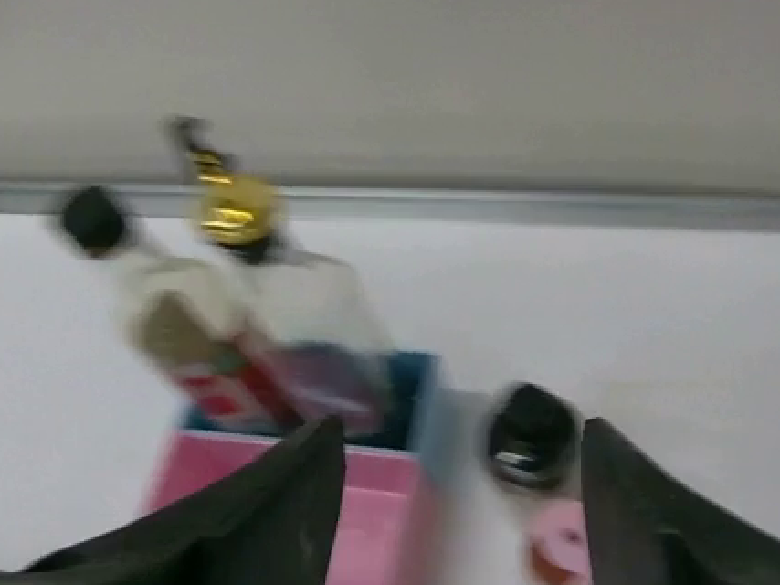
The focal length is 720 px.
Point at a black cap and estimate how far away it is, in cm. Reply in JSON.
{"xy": [92, 216], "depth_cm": 32.8}
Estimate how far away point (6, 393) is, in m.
0.598
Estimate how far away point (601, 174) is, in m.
0.626
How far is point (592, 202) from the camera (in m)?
0.622
